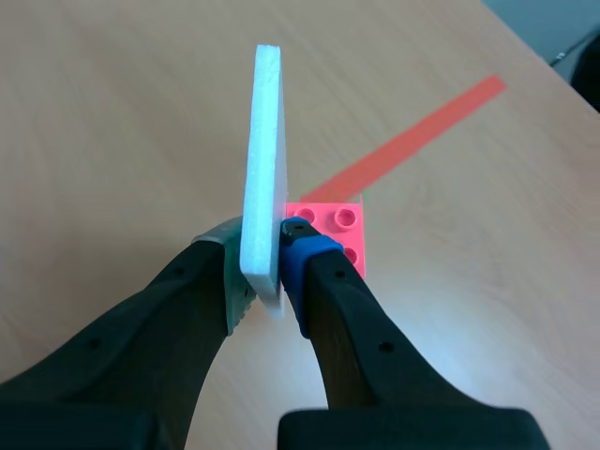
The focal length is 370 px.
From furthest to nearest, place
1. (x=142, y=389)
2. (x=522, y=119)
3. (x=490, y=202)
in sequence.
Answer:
1. (x=522, y=119)
2. (x=490, y=202)
3. (x=142, y=389)

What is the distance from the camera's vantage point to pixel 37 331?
0.175 meters

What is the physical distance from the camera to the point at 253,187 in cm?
8.7

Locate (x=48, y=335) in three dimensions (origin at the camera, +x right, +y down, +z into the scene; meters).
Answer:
(-0.125, 0.054, 0.176)

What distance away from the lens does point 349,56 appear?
1.083 ft

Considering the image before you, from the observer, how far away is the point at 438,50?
377 millimetres

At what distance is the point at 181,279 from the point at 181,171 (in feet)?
0.533

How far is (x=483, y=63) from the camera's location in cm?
39.1

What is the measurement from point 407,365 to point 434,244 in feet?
0.723

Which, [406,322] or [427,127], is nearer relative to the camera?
[406,322]

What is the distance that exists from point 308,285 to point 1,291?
170 mm

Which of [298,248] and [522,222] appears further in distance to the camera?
[522,222]

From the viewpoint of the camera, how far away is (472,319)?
0.251 meters

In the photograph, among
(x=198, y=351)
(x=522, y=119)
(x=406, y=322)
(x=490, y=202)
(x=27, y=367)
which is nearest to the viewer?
(x=198, y=351)

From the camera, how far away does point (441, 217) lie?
0.281 m

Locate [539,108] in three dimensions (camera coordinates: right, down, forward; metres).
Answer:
(0.249, -0.123, 0.386)

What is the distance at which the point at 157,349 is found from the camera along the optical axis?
73mm

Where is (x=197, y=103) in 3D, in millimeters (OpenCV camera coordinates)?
(-77, -85, 259)

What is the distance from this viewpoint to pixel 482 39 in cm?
41.0

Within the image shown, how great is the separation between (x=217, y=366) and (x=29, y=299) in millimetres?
99

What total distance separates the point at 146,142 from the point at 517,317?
284mm

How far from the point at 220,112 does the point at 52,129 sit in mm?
104

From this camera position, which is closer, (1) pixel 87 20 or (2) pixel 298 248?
(2) pixel 298 248
